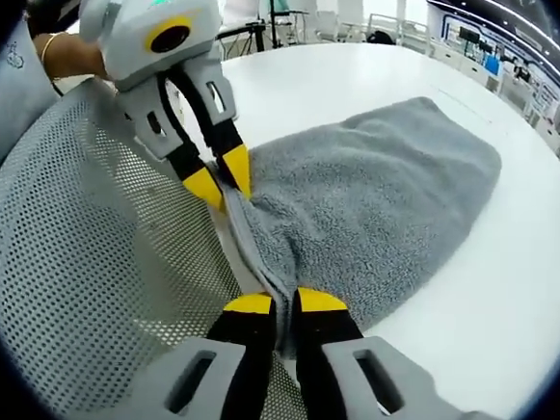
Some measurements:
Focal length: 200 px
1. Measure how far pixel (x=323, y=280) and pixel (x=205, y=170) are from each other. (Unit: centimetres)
around 11.6 centimeters
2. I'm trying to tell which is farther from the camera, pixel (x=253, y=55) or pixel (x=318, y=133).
pixel (x=253, y=55)
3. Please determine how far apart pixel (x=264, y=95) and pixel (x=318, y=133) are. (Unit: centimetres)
around 17.2 centimeters
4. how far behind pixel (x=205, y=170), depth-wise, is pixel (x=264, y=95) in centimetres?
around 16.4 centimeters
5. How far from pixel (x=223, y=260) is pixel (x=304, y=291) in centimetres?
around 7.5 centimeters
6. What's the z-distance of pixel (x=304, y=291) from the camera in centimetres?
around 10.6 centimeters
